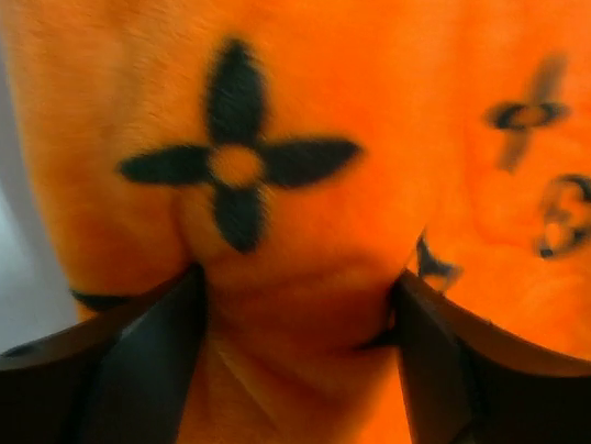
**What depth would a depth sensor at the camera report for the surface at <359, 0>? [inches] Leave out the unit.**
4.0

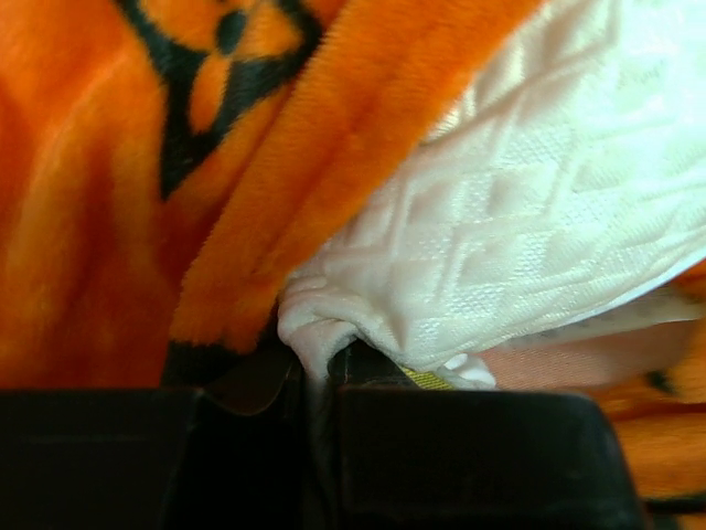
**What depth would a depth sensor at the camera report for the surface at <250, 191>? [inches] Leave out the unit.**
3.4

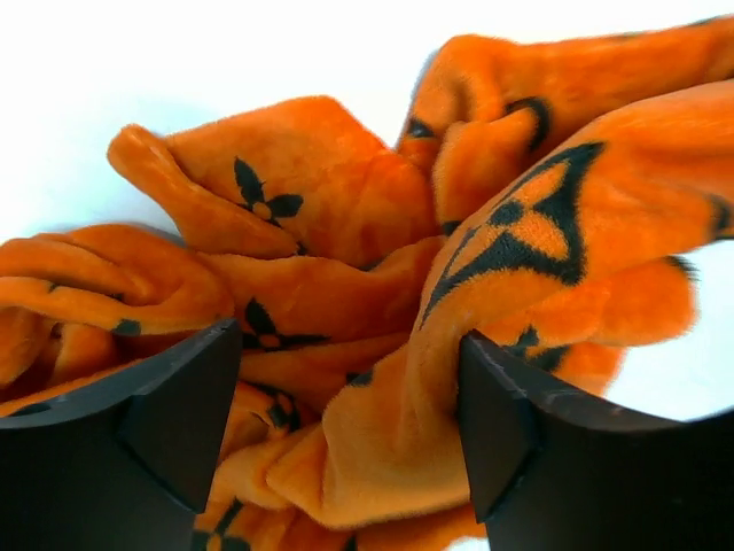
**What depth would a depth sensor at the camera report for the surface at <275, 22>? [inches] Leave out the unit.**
8.3

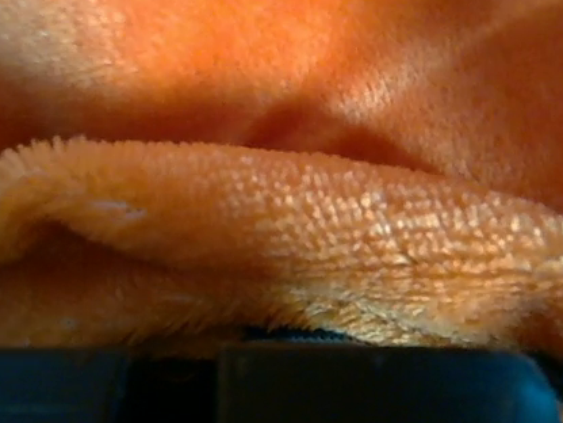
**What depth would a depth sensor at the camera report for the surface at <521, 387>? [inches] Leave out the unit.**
1.3

